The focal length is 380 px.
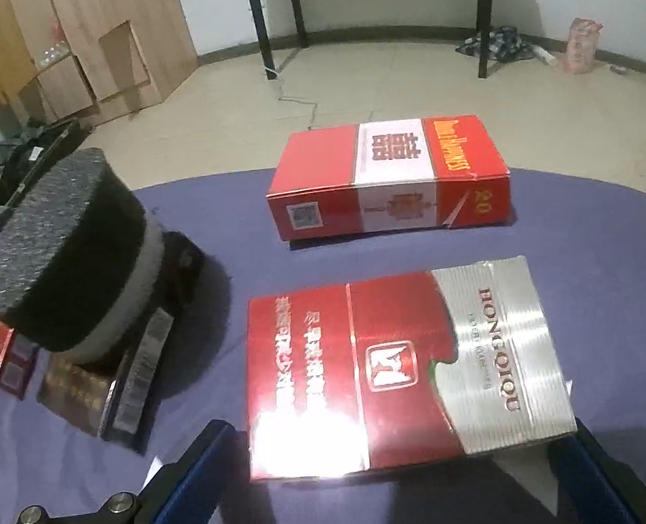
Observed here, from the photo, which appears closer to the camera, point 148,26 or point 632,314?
point 632,314

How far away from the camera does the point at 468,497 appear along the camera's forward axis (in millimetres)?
106

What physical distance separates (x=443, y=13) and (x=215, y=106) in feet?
3.763

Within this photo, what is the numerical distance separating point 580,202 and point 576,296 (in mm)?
65

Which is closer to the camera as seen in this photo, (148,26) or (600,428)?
(600,428)

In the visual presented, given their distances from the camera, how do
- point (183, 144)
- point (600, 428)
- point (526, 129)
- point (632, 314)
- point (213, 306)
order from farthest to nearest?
point (183, 144) → point (526, 129) → point (213, 306) → point (632, 314) → point (600, 428)

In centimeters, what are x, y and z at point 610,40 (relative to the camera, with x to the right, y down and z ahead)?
(137.1, -123.2, 129.0)

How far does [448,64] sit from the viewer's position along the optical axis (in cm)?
143.6

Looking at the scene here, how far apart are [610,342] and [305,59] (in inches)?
72.38

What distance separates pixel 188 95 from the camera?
164.7 centimetres

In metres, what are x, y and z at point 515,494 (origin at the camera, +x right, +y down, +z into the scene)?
(0.065, 0.081, 0.102)

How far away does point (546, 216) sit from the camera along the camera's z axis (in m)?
0.169

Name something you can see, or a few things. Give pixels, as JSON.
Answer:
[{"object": "black round sponge", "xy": [66, 250]}]

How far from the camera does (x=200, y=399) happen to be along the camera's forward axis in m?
0.153

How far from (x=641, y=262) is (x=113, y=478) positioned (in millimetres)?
279

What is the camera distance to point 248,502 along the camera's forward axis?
0.404 ft

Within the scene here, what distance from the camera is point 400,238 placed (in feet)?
0.590

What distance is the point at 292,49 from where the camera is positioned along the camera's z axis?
5.708 feet
